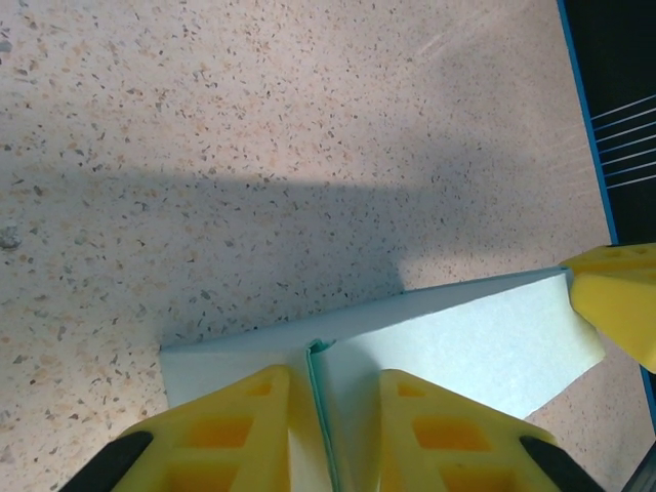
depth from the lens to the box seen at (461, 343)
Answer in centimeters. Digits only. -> 11.8
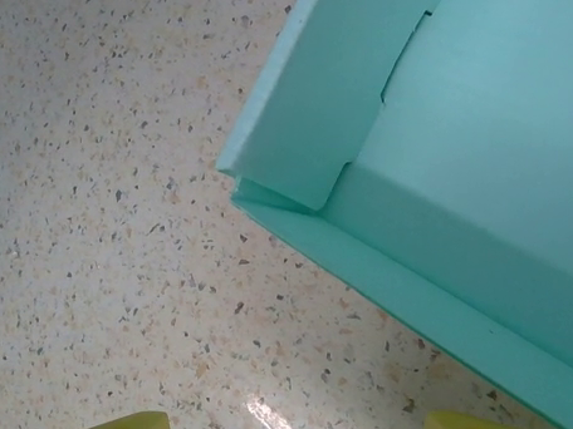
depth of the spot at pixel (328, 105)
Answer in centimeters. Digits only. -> 12.2
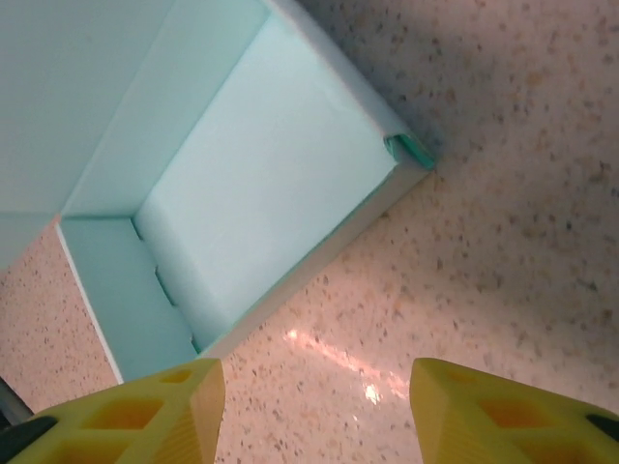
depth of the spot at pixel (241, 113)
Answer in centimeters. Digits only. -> 17.5
